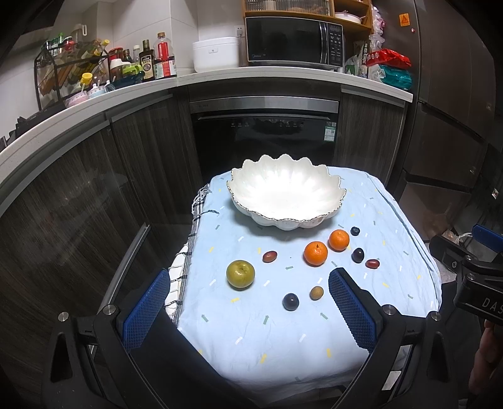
Is the green apple at pixel (240, 271) narrow enough for the fingers, given they open to 9 cm? Write 1 for yes and 0 for no. -> 1
The white scalloped bowl at pixel (287, 193) is the goal; which way does the green apple at pixel (240, 271) move relative to the camera: farther or closer? -> farther
to bring the blueberry at pixel (290, 300) to the white scalloped bowl at pixel (287, 193), closer to camera or farther from camera? -> farther
The light blue cloth at pixel (275, 352) is fixed. To meet it, should the white scalloped bowl at pixel (287, 193) go farther from the camera or closer to the camera? Reply with one of those two words. -> closer
If someone slid the light blue cloth at pixel (275, 352) over to the green apple at pixel (240, 271), would it travel up or down in the frame? -> up
In the wrist camera image, which vertical direction is the white scalloped bowl at pixel (287, 193) from the green apple at pixel (240, 271)? Reply with down or up. -> up
To get to the white scalloped bowl at pixel (287, 193), what vertical direction in the photo does the blueberry at pixel (290, 300) need to move in? -> up
